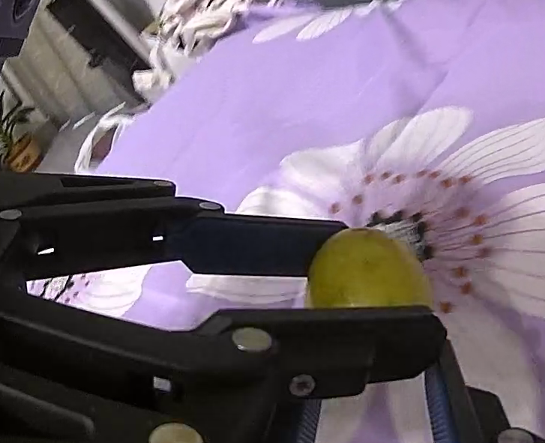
in the picture how much farther away the spot at 65,81 is than the spot at 190,247
A) 105.0 cm B) 187.3 cm
-> B) 187.3 cm
whats closer to the camera the spot at 441,31 or the spot at 458,255
A) the spot at 441,31 B) the spot at 458,255
-> B) the spot at 458,255
How far into the scene is the spot at 463,72, counting from the camera?
A) 15.5 cm B) 33.1 cm C) 71.0 cm
-> B) 33.1 cm
